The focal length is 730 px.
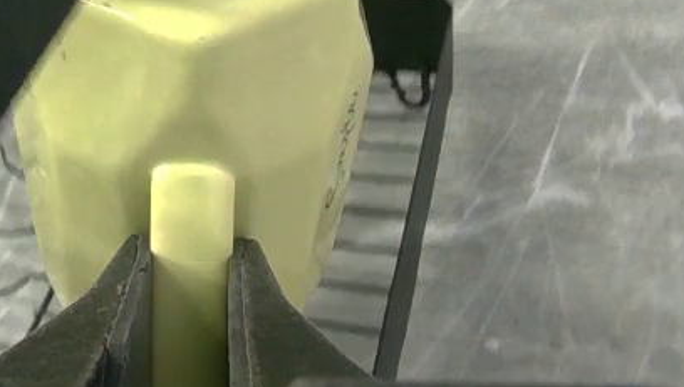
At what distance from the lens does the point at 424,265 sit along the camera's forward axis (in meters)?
0.318

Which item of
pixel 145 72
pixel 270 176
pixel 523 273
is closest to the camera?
pixel 145 72

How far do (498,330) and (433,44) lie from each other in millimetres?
126

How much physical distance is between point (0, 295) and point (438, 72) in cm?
22.3

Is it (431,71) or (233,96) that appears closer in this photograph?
(233,96)

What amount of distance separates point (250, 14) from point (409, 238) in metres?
0.197

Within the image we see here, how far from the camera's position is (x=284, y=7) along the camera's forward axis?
12.1 cm

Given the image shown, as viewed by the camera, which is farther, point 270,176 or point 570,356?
point 570,356

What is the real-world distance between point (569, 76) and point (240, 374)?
323 millimetres

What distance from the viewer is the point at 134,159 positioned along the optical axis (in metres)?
0.126

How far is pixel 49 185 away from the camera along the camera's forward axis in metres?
0.142

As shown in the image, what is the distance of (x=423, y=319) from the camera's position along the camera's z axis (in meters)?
0.303

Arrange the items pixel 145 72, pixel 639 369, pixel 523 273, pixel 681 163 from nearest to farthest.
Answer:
pixel 145 72 < pixel 639 369 < pixel 523 273 < pixel 681 163

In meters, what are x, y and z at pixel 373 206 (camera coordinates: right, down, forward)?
(0.013, 0.006, 0.339)

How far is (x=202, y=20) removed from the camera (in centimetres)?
11.4

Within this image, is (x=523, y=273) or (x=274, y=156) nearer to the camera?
(x=274, y=156)

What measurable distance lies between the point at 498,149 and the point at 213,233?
24.2 cm

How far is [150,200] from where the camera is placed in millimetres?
131

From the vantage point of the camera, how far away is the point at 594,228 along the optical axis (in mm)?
319

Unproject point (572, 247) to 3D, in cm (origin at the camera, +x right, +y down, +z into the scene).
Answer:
(9.2, 2.1, 31.5)

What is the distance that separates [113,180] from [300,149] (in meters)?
0.036

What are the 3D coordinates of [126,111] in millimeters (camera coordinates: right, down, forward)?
(-37, -14, 120)

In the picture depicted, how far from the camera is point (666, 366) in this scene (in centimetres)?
28.1
